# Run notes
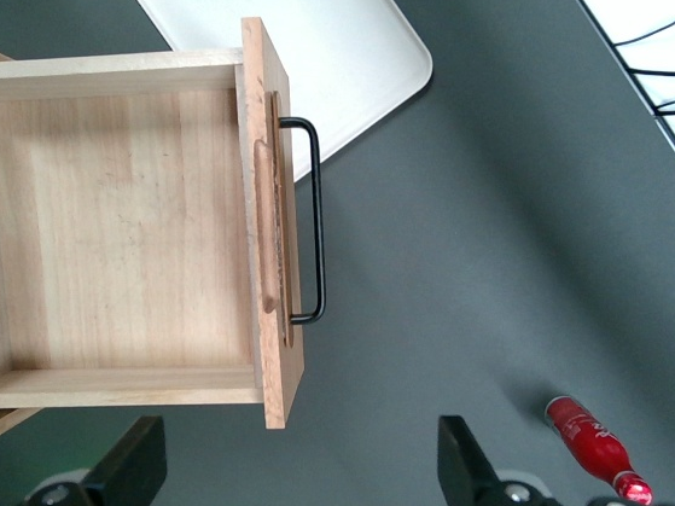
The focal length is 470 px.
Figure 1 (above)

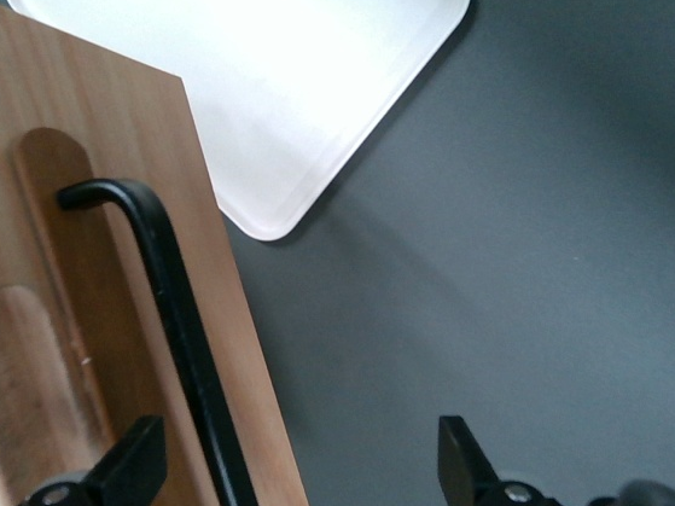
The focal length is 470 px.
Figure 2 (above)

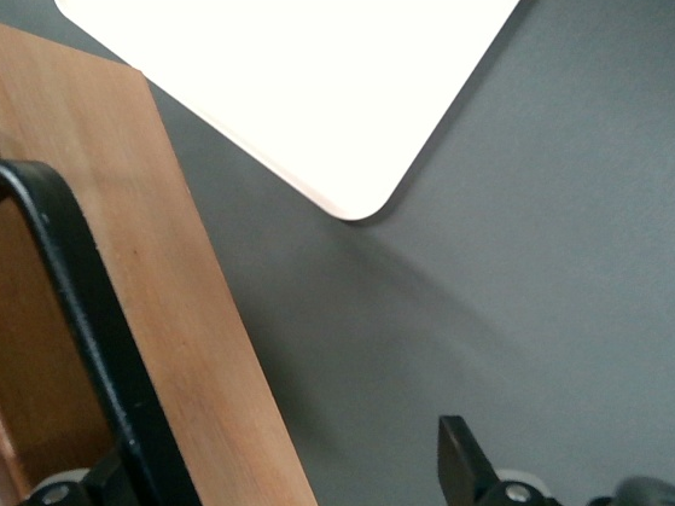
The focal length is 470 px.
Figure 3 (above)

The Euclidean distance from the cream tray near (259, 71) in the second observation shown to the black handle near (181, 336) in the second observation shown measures 317 mm.
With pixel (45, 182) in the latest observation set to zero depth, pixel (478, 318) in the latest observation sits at 233 mm.
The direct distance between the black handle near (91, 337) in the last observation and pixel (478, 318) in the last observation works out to 293 mm.
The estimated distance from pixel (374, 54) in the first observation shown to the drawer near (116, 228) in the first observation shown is 397 mm.
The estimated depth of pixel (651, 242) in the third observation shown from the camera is 305 mm.
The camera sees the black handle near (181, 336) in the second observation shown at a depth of 139 mm.
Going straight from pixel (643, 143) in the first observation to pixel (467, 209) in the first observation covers 238 mm.
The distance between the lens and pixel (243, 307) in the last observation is 418 mm.
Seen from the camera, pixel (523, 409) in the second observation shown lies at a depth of 385 mm.
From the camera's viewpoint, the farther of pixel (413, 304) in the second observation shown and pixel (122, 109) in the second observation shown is pixel (413, 304) in the second observation shown.
